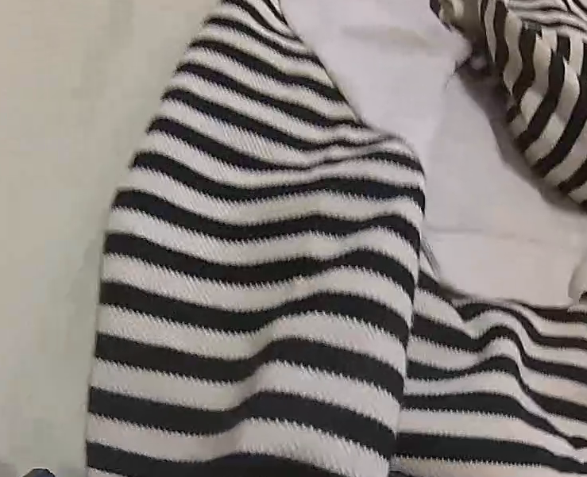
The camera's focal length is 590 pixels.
> Is there a black-and-white striped garment in view? Return a boolean.
true
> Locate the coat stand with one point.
The camera can't see the coat stand from here.
